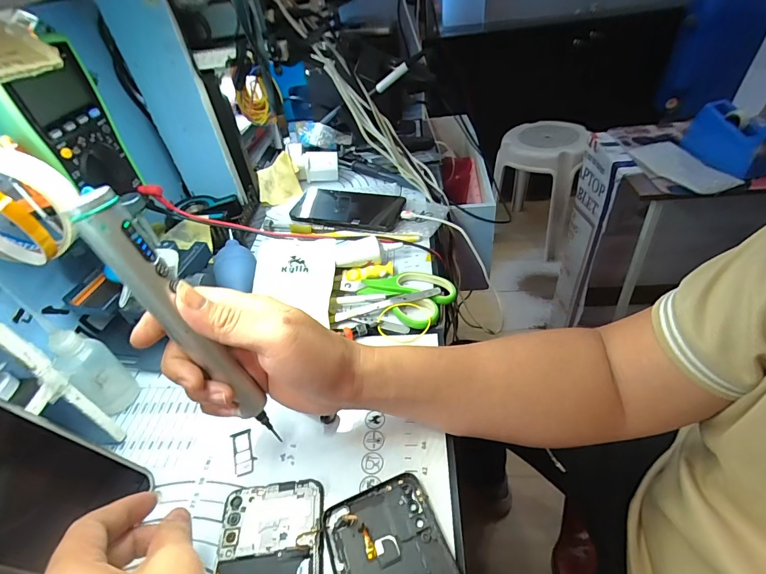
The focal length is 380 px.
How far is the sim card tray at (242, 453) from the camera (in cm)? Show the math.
Edges: (241, 431), (245, 475)
True span: about 3.6 cm
Span in pixels = sqrt((245 - 241)^2 + (475 - 431)^2) = 44 px
Depth = focal length * true span / span in pixels = 380 * 3.6 / 44 = 31.1 cm
